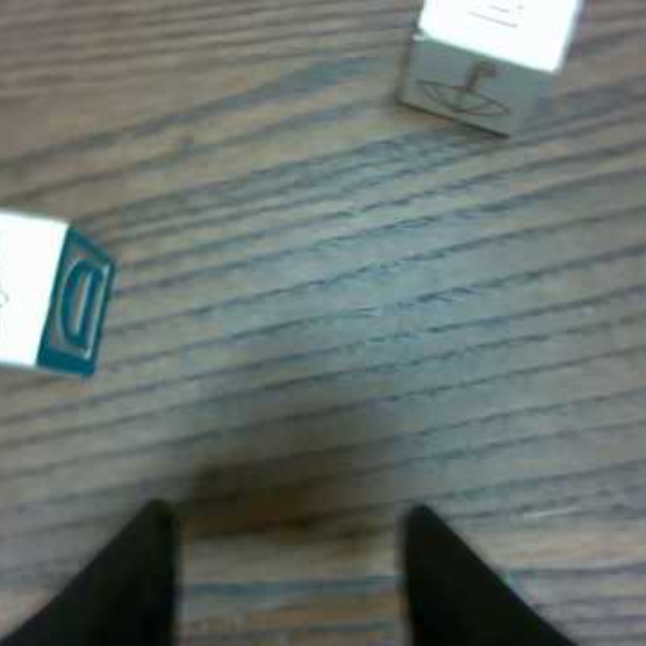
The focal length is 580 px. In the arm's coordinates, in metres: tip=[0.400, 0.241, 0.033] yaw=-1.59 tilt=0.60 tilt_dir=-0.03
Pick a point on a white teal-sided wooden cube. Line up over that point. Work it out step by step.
White teal-sided wooden cube: at (8, 280)
Spot straight below the gripper: (303, 500)
Gap right in the image ≈ -0.058 m
Gap up in the image ≈ 0.045 m
Image right, in the arm's axes = (cos(yaw), sin(yaw)) = (cos(-1.59), sin(-1.59)) = (-0.019, -1.000)
Image up, in the arm's axes = (-sin(yaw), cos(yaw)) = (1.000, -0.019)
Move = gap right × image right + gap up × image up = -0.058 × (-0.019, -1.000) + 0.045 × (1.000, -0.019) = (0.046, 0.057) m
Goal = tip + move = (0.400, 0.241) + (0.046, 0.057) = (0.446, 0.298) m
Length of the move = √(0.046² + 0.057²) = 0.073 m
Already lined up (within 0.02 m)? 0.073 ≥ 0.02, so no
